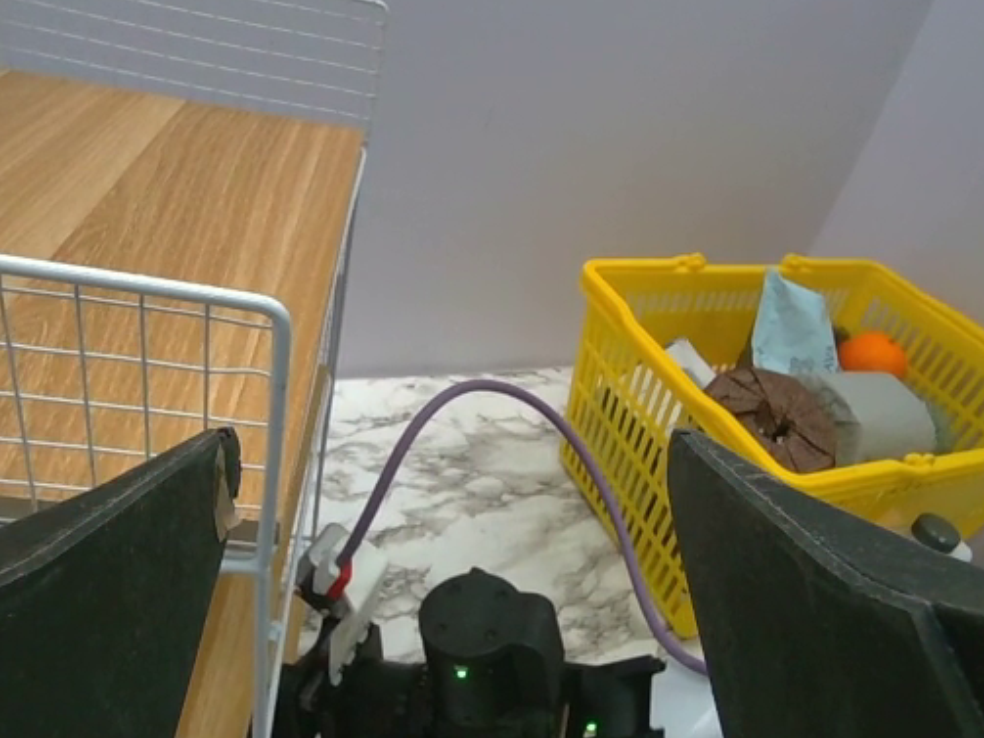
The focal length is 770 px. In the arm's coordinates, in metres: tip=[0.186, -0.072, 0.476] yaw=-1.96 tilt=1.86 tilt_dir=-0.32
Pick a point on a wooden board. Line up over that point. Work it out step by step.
Wooden board: at (28, 165)
Where the gripper would land: (408, 612)
Error right in the picture ≈ -0.175 m
Error up in the picture ≈ 0.187 m
Picture right, in the arm's axes = (cos(yaw), sin(yaw)) = (cos(-1.96), sin(-1.96)) = (-0.379, -0.925)
Picture up, in the arm's axes = (-sin(yaw), cos(yaw)) = (0.925, -0.379)
Move = error right * picture right + error up * picture up = -0.175 * (-0.379, -0.925) + 0.187 * (0.925, -0.379) = (0.239, 0.091) m
Goal = tip + move = (0.186, -0.072) + (0.239, 0.091) = (0.425, 0.019) m
Distance to move = sqrt(0.239^2 + 0.091^2) = 0.256 m
Already lined up (within 0.02 m)? 0.256 >= 0.02, so no
